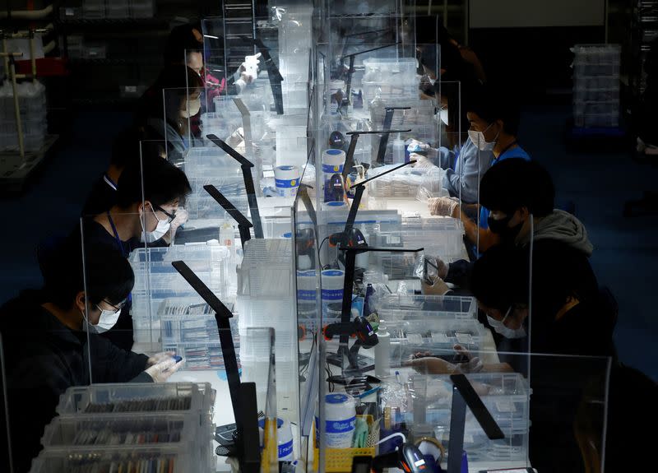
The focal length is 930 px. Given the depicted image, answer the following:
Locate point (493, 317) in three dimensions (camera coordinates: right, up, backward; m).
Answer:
(0.53, -0.26, -3.03)

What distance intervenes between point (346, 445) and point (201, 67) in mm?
4788

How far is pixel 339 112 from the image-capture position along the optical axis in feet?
19.2

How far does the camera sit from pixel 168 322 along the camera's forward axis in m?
3.14

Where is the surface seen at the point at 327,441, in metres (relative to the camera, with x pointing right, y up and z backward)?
(0.00, -0.54, -2.44)

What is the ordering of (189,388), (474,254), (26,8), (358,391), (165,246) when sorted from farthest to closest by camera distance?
1. (26,8)
2. (474,254)
3. (165,246)
4. (358,391)
5. (189,388)

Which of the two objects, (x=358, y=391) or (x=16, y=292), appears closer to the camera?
(x=358, y=391)

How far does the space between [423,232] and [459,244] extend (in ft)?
0.55

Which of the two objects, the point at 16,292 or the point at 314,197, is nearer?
the point at 314,197

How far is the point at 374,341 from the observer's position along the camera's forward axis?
2.89 m

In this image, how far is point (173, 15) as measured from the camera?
35.0 ft

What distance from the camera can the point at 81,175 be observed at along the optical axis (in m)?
8.40

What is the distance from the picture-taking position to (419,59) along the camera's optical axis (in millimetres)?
6629

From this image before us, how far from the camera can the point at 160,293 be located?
331 cm

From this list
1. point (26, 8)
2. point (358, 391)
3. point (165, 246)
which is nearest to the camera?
point (358, 391)

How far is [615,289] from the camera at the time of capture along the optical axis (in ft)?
19.3

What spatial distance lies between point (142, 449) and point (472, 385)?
858 millimetres

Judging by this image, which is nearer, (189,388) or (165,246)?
(189,388)

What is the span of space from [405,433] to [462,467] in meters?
0.23

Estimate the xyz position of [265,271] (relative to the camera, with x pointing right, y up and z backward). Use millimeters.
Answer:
(-180, -100, -2631)

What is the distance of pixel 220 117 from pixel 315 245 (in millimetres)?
2433

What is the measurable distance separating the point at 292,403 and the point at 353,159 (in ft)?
8.00

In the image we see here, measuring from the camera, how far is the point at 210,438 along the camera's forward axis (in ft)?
7.30
